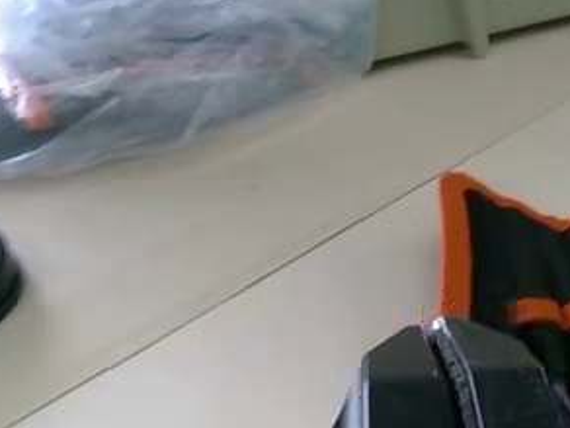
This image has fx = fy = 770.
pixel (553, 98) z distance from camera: 41.9 cm
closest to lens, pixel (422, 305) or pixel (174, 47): pixel (422, 305)
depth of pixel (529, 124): 39.4 cm
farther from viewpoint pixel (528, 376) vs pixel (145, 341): pixel (145, 341)
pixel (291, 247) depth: 32.1 cm
